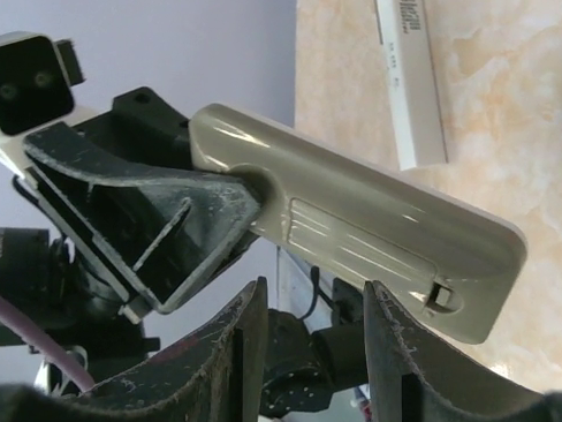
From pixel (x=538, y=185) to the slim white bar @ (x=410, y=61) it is 0.14 m.
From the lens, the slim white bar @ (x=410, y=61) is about 0.37 m away.
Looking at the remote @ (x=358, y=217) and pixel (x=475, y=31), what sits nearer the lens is the remote @ (x=358, y=217).
